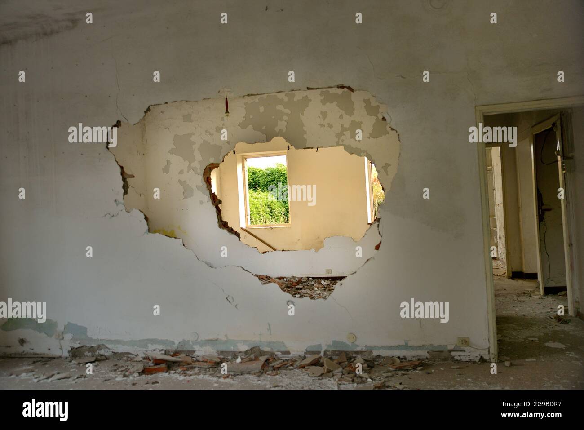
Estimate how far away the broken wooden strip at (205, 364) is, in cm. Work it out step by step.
Opposite edges: (192, 364), (216, 364)
Real size ≈ 21.2 cm
Size in pixels = 216 - 192 = 24 px
Focal length ≈ 410 px
Distance from the camera = focal length * real size / size in pixels = 410 * 21.2 / 24 = 362.2 cm
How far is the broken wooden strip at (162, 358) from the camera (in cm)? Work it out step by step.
Opposite edges: (146, 353), (182, 361)
Real size ≈ 34.8 cm
Size in pixels = sqrt((182 - 146)^2 + (361 - 353)^2) = 37 px
Distance from the camera = focal length * real size / size in pixels = 410 * 34.8 / 37 = 385.6 cm
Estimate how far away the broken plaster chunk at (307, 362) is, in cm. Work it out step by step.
Opposite edges: (297, 364), (321, 358)
Real size ≈ 21.1 cm
Size in pixels = sqrt((321 - 297)^2 + (364 - 358)^2) = 25 px
Distance from the camera = focal length * real size / size in pixels = 410 * 21.1 / 25 = 346.0 cm
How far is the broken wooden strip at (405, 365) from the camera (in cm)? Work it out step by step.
Opposite edges: (390, 368), (422, 363)
Real size ≈ 26.2 cm
Size in pixels = sqrt((422 - 390)^2 + (368 - 363)^2) = 32 px
Distance from the camera = focal length * real size / size in pixels = 410 * 26.2 / 32 = 335.7 cm
